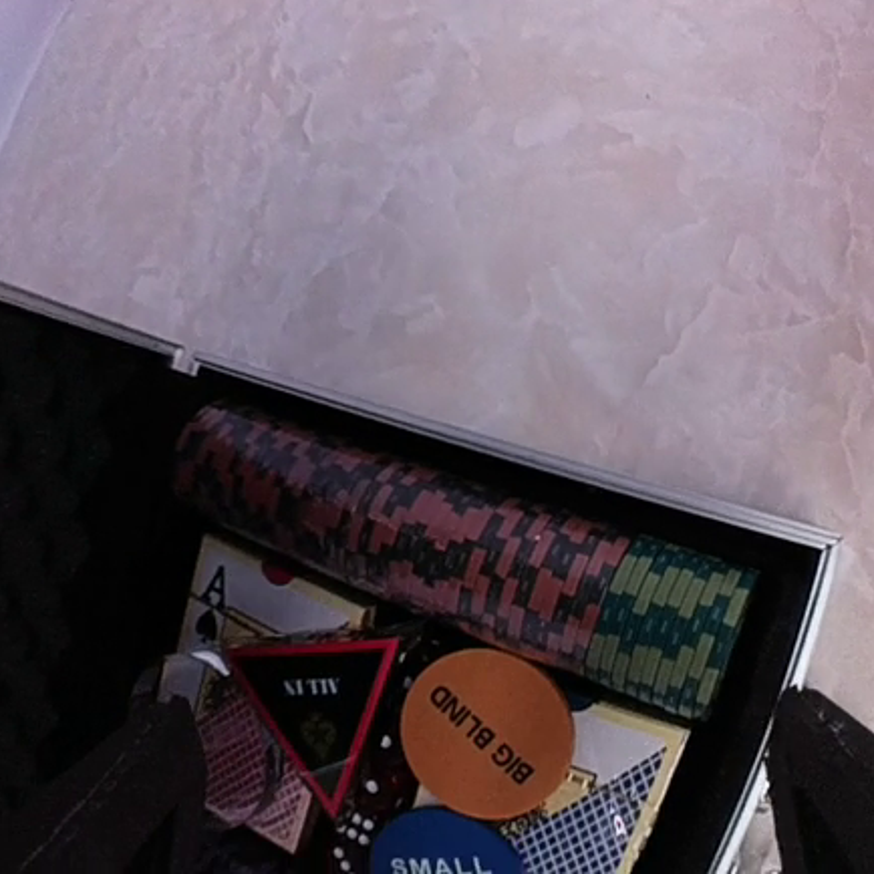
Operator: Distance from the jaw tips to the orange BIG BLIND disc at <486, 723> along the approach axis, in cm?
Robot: 5.5 cm.
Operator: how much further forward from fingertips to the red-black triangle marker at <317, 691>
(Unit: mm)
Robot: 68 mm.
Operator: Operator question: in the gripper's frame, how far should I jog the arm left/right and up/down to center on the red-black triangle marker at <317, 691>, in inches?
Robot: Left: 1.8 in and down: 2.8 in.
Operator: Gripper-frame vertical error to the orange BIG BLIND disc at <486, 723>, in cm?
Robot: Down: 6.8 cm.
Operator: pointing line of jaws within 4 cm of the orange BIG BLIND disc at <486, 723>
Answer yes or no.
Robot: No.
